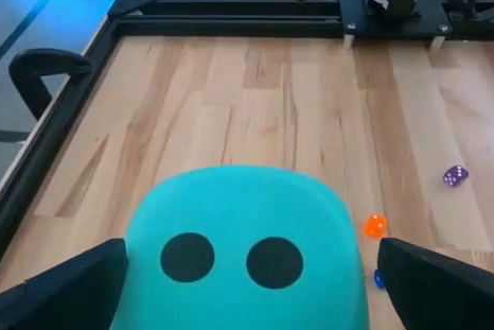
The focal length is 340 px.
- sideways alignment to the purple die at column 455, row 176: Right 193 millimeters.
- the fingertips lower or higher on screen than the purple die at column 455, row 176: Lower.
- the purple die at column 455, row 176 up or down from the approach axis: Down.
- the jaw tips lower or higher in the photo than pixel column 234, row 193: Lower.
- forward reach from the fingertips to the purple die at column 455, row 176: 192 millimeters.
